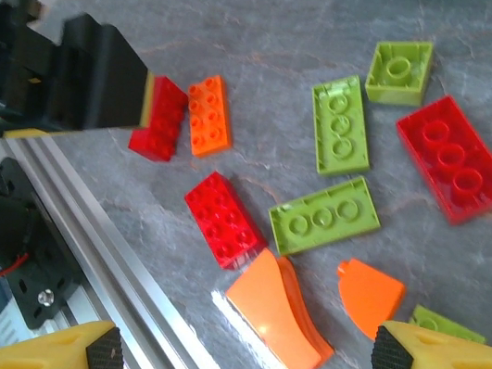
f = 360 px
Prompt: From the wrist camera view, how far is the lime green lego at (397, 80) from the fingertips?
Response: 7.4 in

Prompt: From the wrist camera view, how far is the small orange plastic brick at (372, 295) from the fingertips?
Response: 4.3 in

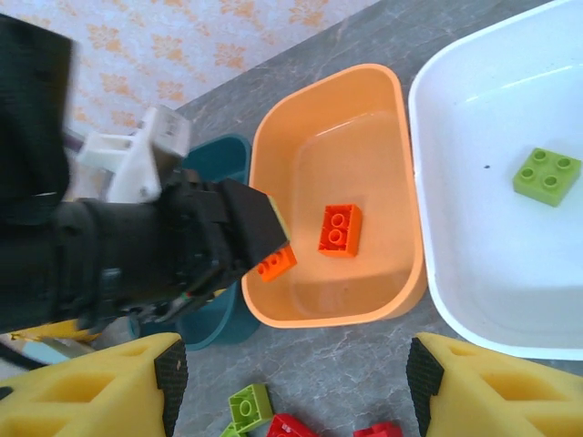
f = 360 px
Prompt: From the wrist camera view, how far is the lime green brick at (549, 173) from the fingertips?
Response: 10.1 in

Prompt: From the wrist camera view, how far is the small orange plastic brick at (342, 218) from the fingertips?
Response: 10.2 in

